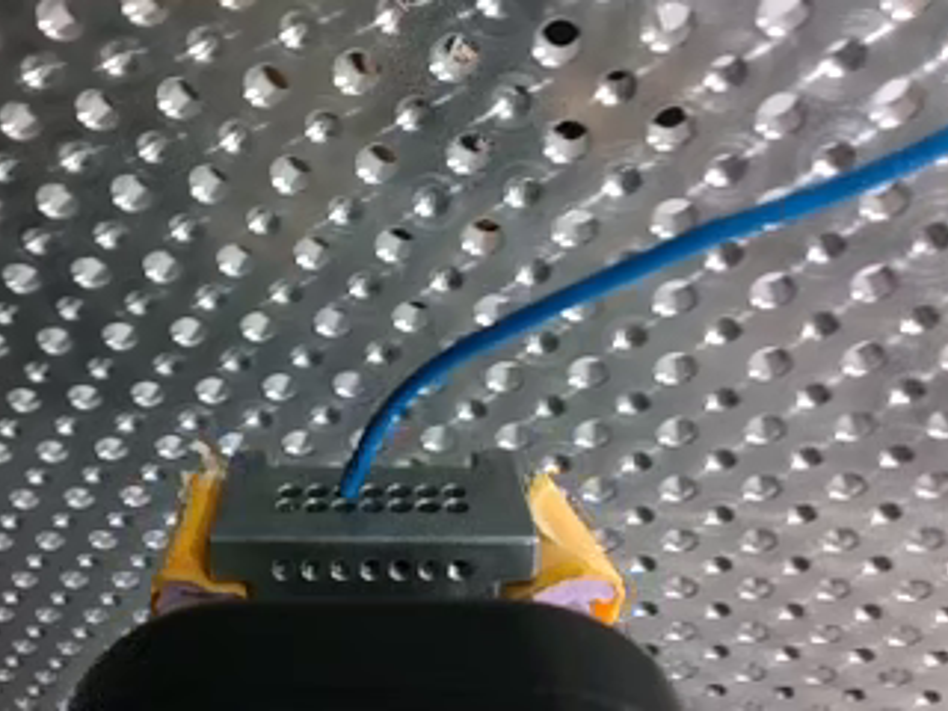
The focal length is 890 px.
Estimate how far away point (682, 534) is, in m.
0.25
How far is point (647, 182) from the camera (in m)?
0.18
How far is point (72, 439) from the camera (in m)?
0.27
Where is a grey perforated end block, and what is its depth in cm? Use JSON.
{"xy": [434, 540], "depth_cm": 10.6}
